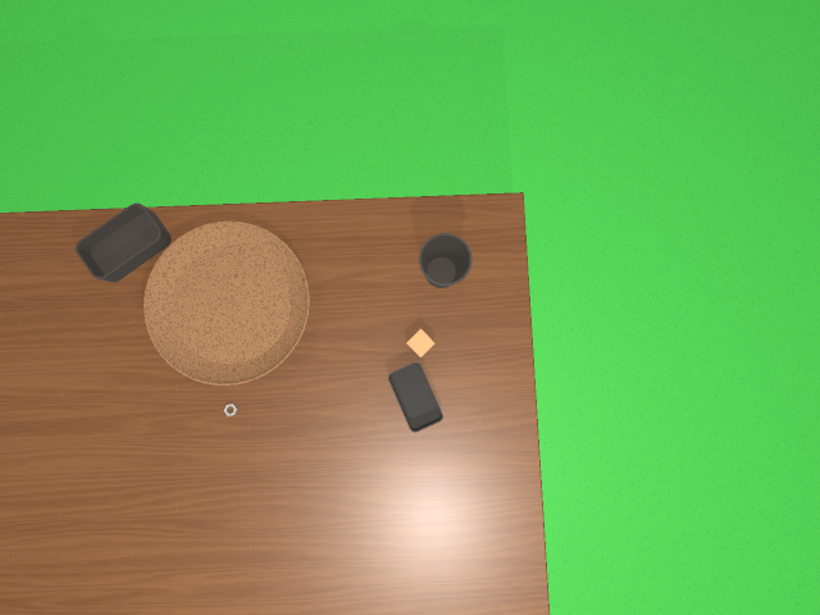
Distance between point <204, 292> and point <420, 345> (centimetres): 32.3
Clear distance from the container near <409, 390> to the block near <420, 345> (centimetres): 0.8
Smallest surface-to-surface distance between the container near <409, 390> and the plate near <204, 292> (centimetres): 13.5
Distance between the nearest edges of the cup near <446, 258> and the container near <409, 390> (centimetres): 10.9
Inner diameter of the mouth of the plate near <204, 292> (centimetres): 22.9
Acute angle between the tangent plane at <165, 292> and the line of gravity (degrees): 62
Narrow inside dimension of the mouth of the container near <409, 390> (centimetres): 4.6
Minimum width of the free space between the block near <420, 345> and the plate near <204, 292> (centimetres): 14.3
